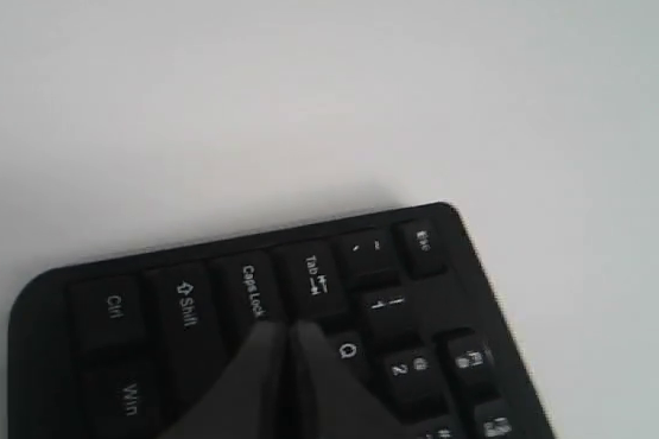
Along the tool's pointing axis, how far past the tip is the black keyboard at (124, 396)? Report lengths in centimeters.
Close to 2 centimeters.
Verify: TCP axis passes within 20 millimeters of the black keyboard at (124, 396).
Nope
